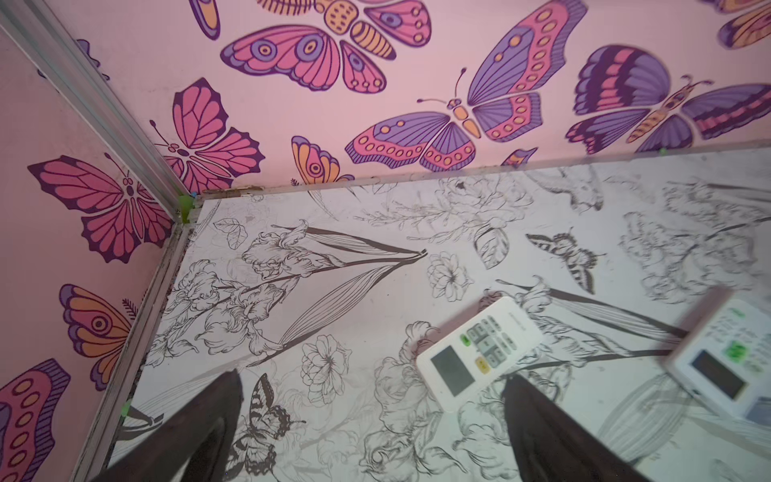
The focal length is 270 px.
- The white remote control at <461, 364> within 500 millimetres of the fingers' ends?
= yep
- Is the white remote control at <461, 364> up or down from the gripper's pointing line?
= down
